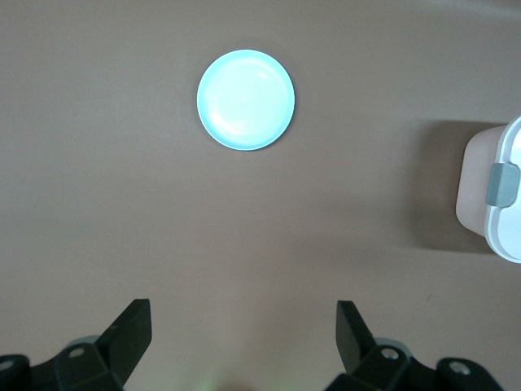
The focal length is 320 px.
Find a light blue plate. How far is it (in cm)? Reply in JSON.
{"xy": [245, 93], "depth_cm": 60.2}
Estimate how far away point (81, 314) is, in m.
0.68
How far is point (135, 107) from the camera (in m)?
0.62
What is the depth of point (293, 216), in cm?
63.9
